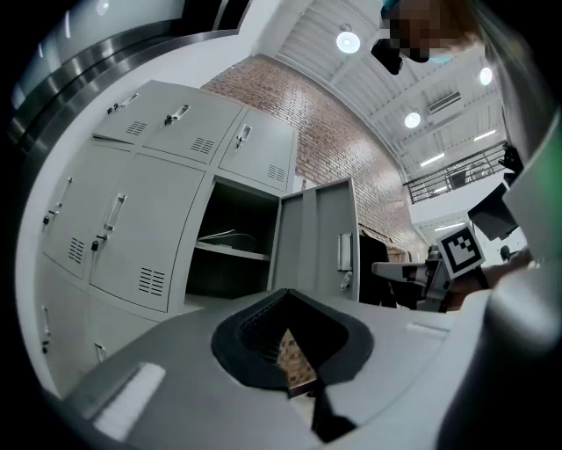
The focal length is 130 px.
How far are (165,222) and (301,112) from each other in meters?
2.012

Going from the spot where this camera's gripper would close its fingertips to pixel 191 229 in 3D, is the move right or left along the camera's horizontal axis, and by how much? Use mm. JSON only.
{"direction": "left", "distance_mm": 255}

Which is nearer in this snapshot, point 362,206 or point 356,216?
point 356,216

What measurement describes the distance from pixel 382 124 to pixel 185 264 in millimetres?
5508

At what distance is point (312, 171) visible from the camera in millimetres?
1227

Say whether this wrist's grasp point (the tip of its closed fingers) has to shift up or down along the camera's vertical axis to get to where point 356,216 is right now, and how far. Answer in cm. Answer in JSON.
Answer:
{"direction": "up", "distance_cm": 6.8}

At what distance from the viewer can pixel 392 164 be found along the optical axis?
309.9cm

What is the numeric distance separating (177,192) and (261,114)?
0.553 meters

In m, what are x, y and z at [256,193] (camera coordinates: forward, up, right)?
(0.467, 0.104, -0.091)

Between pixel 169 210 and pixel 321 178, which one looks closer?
pixel 169 210

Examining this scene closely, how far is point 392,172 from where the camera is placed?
2.818 metres

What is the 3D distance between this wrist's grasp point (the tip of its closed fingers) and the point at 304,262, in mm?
247

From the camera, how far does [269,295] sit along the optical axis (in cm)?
9.3

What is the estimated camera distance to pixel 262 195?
475mm

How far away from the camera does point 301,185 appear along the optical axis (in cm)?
110.4

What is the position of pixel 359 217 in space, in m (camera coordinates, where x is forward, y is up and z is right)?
(1.440, 0.061, 0.916)

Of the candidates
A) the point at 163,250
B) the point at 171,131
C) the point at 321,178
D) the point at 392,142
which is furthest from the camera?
the point at 392,142

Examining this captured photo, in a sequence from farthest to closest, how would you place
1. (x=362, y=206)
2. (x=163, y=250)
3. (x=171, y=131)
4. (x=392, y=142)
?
(x=392, y=142)
(x=362, y=206)
(x=171, y=131)
(x=163, y=250)

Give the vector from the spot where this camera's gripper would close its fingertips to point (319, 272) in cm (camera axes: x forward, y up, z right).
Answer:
(20.6, -7.1, 8.5)

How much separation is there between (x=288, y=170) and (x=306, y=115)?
5.275 ft

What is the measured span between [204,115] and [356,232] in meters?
0.690

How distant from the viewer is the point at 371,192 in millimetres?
1770

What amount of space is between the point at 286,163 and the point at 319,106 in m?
2.233

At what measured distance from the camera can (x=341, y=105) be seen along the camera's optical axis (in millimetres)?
2460

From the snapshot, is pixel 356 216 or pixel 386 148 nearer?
pixel 356 216

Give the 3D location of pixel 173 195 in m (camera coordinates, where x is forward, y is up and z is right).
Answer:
(0.316, 0.078, -0.313)

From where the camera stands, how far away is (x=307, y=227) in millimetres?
374
